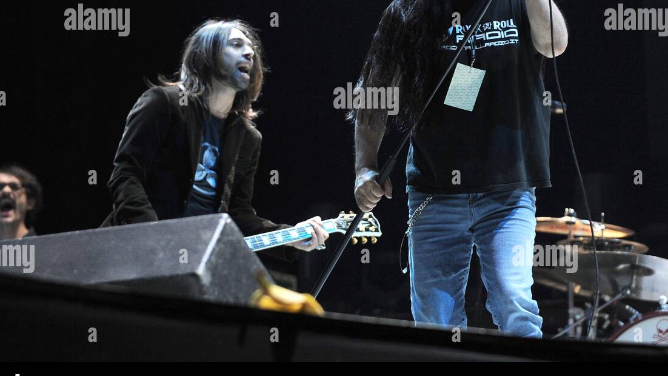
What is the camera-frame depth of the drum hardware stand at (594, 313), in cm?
385.3
